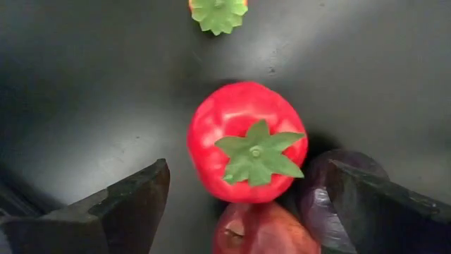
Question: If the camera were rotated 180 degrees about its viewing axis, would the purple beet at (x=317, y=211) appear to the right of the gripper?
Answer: No

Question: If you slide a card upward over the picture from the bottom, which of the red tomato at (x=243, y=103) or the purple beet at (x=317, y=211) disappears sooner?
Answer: The purple beet

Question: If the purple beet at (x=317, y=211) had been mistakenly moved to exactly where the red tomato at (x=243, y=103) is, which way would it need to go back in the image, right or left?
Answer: Right

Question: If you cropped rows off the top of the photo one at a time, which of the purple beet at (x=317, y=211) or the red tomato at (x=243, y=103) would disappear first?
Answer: The red tomato

